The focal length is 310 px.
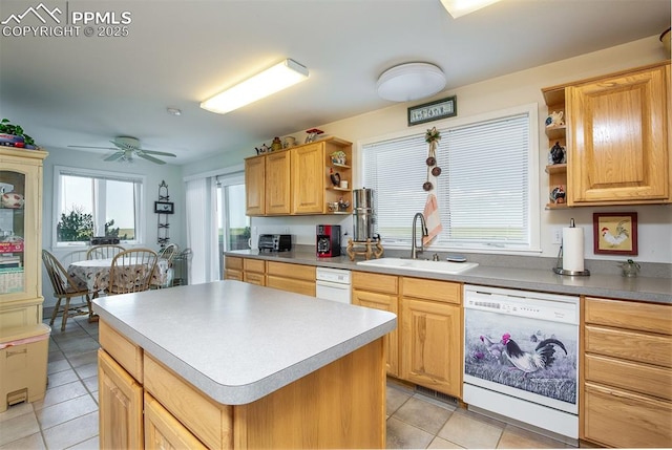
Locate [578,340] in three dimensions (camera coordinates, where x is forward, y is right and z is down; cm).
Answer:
(162, 128, 61)

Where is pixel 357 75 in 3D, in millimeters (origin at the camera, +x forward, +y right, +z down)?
(2393, 169, -1178)

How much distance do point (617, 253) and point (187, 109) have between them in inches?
147

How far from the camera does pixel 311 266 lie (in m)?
2.85

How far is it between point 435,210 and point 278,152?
196 centimetres

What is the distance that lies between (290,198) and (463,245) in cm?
191

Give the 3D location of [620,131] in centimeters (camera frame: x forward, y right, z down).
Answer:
(174, 162, -53)

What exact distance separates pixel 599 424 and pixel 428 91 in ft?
7.59

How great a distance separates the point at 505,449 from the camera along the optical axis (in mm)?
1655

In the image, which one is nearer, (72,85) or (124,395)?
(124,395)

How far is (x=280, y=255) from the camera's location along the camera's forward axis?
134 inches

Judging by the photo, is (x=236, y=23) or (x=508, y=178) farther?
(x=508, y=178)

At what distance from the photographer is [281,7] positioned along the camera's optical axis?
1.65 meters

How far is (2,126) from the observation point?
2227 millimetres

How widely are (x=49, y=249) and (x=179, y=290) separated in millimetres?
4358

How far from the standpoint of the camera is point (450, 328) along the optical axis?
203cm

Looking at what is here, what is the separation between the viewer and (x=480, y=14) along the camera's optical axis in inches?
67.2

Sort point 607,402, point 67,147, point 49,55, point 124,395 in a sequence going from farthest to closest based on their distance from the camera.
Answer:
point 67,147 > point 49,55 > point 607,402 > point 124,395

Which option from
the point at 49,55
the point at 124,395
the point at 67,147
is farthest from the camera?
the point at 67,147

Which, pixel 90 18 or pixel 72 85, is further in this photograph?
pixel 72 85

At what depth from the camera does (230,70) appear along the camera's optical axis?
230 centimetres

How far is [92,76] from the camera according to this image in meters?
2.34

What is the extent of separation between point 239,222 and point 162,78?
280 centimetres
